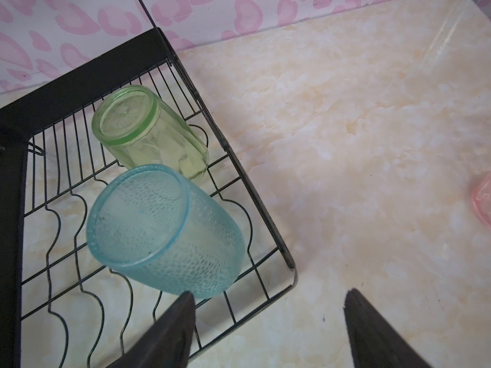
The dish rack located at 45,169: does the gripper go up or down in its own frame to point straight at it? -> Down
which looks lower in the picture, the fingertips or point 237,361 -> Point 237,361
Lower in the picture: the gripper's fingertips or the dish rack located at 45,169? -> The gripper's fingertips
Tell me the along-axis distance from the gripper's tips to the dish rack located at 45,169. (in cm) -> 23.3cm
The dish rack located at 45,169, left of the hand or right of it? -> Left
